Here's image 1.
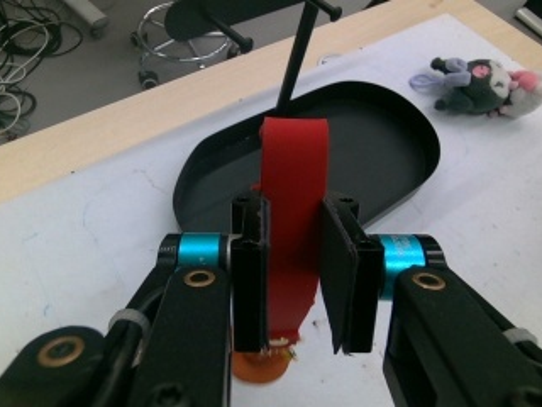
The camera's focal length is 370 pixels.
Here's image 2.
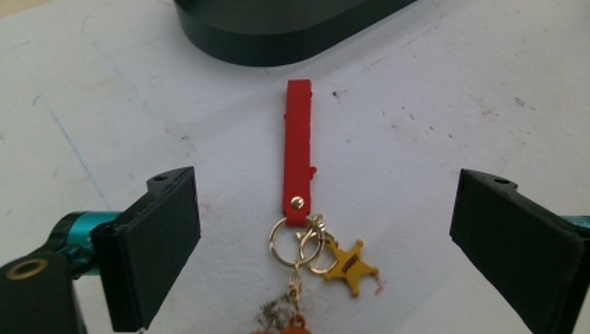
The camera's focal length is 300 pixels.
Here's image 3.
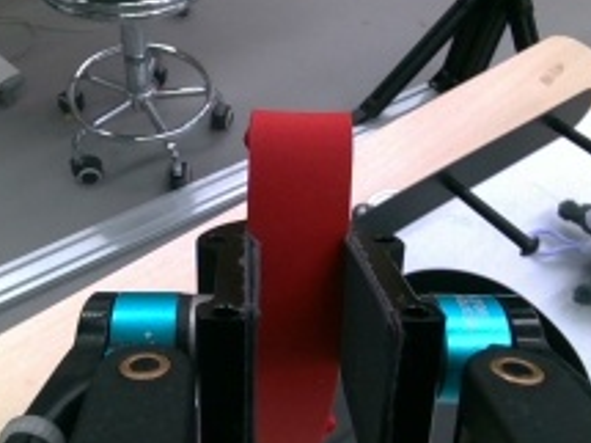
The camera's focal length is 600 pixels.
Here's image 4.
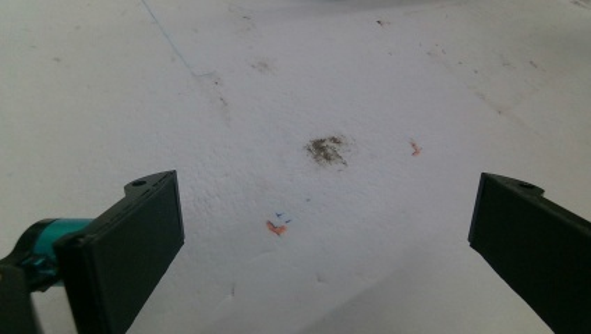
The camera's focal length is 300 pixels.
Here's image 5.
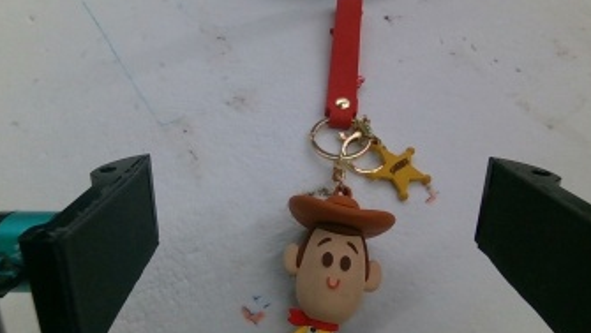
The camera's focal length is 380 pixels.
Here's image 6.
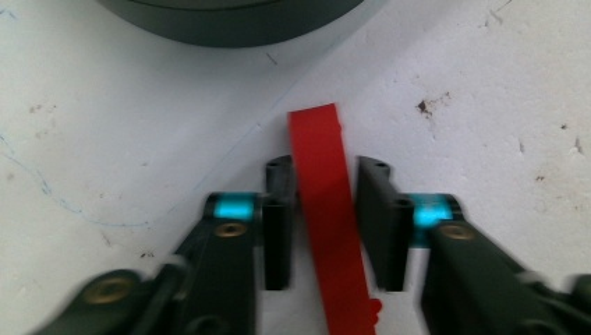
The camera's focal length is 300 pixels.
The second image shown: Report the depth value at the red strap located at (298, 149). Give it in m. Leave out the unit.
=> 0.20
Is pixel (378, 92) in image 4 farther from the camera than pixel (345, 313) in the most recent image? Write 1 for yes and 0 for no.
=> 1
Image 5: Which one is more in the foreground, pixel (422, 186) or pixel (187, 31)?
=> pixel (422, 186)
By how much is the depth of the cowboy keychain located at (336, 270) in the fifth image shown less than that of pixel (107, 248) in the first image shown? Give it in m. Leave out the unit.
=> 0.18
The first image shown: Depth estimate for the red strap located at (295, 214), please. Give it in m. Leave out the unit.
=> 0.10
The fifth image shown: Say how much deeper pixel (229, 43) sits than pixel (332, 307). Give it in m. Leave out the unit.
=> 0.10
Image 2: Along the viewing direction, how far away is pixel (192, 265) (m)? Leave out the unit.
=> 0.17
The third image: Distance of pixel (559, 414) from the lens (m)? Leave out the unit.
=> 0.06
